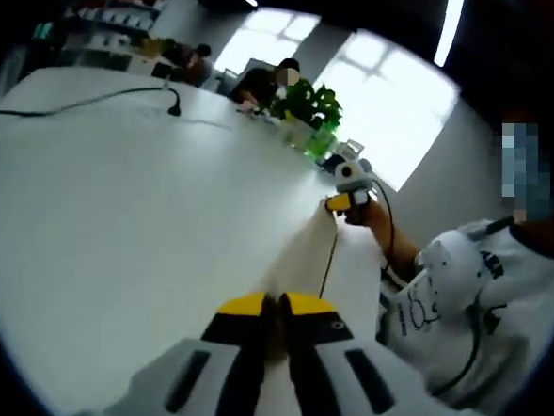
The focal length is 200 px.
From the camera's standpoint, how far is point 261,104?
97.8cm

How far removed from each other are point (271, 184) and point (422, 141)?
2477mm

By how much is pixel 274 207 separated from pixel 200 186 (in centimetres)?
12.3

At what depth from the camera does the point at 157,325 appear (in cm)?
9.7

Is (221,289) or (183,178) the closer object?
(221,289)

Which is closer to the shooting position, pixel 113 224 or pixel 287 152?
pixel 113 224

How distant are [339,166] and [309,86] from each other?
701 mm

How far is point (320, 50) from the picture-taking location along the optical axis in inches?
88.58

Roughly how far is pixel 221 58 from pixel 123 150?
4.35 meters

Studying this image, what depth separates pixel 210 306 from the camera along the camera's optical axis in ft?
0.44

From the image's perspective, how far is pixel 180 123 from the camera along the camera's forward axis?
38.0 cm

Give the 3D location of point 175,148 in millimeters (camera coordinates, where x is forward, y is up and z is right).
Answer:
(288, 100, -170)

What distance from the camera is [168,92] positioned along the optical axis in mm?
552

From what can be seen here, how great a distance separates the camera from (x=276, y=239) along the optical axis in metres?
0.26

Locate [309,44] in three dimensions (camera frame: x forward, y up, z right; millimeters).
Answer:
(2295, 2586, 519)

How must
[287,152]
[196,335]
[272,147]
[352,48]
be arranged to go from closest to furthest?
1. [196,335]
2. [272,147]
3. [287,152]
4. [352,48]

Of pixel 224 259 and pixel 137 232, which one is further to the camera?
pixel 224 259

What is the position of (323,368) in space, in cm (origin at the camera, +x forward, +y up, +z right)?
(4.9, -5.4, 1.6)

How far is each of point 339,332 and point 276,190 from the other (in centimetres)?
32.0

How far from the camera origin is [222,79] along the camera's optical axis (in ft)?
5.04

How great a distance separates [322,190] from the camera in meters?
0.57

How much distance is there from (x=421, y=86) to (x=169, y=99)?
282.0cm

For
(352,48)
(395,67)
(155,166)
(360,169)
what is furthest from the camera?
(352,48)
